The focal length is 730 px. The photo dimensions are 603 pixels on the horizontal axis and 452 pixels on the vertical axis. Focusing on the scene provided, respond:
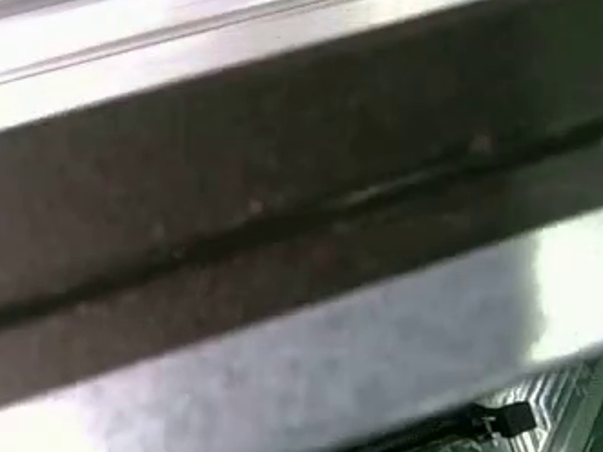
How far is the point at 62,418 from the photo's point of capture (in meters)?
0.032

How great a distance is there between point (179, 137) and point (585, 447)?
7.22 inches

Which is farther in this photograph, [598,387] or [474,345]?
[598,387]

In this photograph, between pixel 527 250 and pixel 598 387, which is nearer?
pixel 527 250

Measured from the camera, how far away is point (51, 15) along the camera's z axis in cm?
20.5

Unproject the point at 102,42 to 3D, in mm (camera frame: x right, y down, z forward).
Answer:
(-58, -53, 207)

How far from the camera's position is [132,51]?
8.18 inches

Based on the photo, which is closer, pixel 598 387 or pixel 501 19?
pixel 501 19

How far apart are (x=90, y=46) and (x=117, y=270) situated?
18.9 cm

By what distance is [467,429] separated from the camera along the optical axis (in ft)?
0.593

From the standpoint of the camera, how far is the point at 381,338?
3.4cm

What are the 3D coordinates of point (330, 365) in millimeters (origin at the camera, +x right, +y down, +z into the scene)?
(1, 6, 34)

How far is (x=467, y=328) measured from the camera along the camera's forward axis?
0.035 meters

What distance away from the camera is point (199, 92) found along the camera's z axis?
0.109ft

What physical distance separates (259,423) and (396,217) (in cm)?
1.1

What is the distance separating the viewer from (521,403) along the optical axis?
0.170m

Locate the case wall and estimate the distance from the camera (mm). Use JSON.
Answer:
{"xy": [246, 203], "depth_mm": 33}

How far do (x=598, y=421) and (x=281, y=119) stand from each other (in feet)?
0.597
